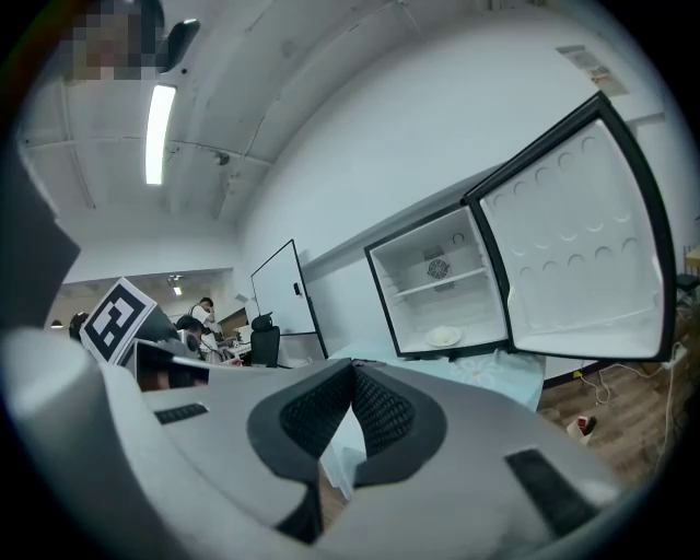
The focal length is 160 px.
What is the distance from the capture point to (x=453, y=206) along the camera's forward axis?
0.428 meters

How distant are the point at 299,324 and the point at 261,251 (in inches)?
53.25

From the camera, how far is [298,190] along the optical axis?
5.290ft

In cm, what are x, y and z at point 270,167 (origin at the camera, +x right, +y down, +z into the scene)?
(-115.1, -159.4, 198.9)

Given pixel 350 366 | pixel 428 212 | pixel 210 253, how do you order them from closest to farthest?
1. pixel 350 366
2. pixel 428 212
3. pixel 210 253

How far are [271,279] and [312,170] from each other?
126.2 cm

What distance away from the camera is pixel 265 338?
56.82 inches

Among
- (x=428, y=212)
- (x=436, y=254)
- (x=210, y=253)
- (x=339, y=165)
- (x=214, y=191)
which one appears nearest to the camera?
(x=436, y=254)

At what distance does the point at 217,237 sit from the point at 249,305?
4.855ft

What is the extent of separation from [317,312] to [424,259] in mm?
1373

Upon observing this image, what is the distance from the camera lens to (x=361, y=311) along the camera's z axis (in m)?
1.419

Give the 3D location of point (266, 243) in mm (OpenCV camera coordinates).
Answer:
(-1171, -485, 2128)

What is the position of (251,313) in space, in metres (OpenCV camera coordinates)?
(-1.853, 0.656, 2.774)

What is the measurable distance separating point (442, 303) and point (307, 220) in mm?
1379

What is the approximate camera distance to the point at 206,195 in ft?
7.086

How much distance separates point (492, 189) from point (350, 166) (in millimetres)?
1176

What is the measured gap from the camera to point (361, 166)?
1127 millimetres

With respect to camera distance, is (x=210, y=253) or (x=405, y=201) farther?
(x=210, y=253)

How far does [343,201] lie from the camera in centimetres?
125.9

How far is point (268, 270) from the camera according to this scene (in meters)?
1.841

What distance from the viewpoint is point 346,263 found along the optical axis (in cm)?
148.9

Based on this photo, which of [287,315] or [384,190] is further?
[287,315]

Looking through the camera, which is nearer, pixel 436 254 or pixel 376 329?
pixel 436 254
